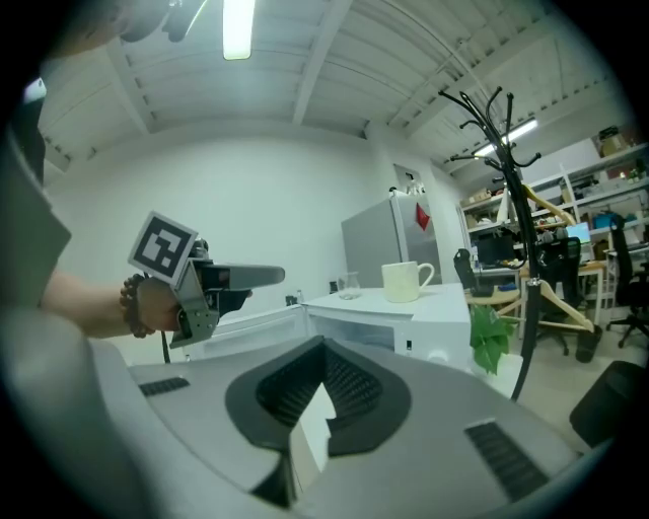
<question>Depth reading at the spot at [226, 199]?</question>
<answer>I'd estimate 105.0 cm.</answer>
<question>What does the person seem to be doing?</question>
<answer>Operating a hand-held gripper</answer>
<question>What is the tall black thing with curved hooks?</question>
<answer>A coat rack</answer>
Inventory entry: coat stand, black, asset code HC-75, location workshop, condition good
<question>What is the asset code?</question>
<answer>HC-75</answer>
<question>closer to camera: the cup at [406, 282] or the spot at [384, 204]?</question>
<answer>That would be the cup at [406, 282].</answer>
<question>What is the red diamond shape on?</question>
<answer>The grey cabinet or fridge</answer>
